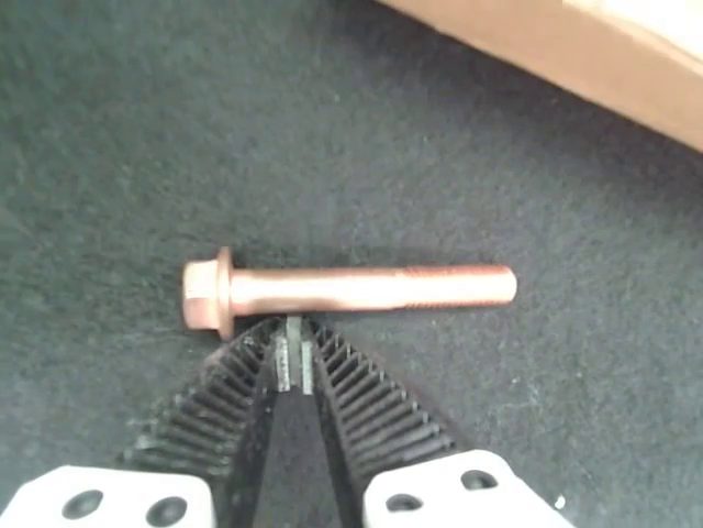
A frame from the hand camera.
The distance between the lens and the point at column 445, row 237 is 0.147 m.
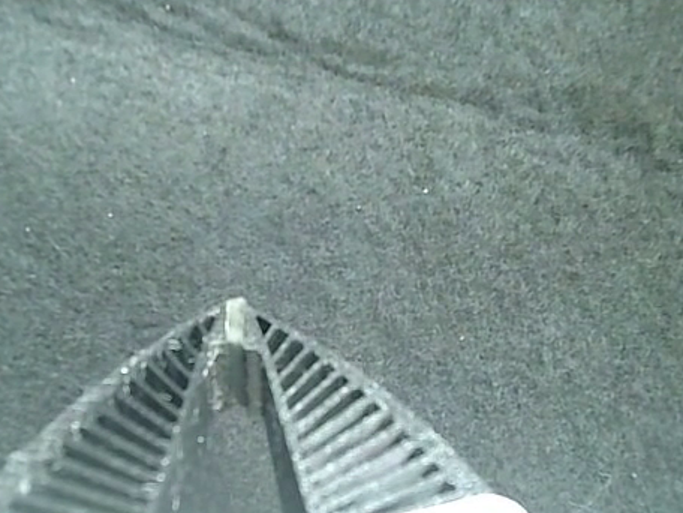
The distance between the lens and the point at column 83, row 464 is 0.083 m.
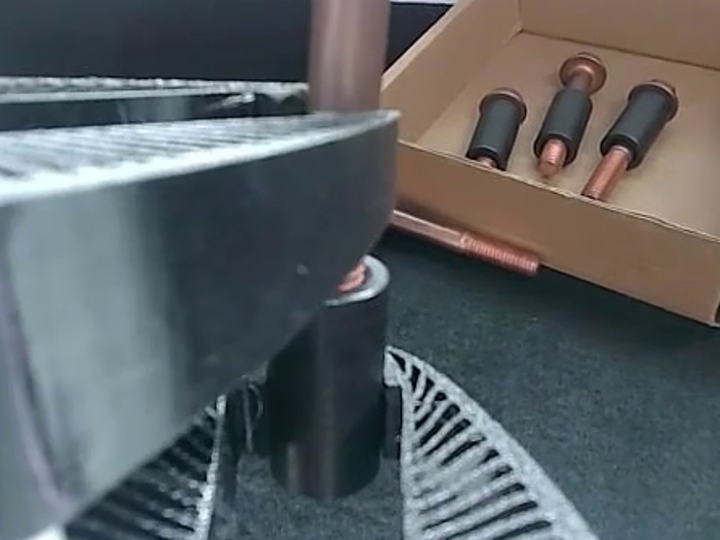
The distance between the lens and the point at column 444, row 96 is 0.356 m.
